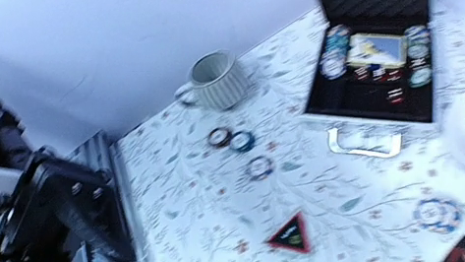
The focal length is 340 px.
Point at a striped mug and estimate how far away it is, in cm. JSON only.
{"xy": [216, 87], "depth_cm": 55.5}
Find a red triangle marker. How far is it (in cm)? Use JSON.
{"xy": [291, 237], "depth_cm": 40.8}
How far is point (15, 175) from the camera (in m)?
0.219
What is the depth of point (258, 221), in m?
0.449
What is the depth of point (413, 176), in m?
0.376
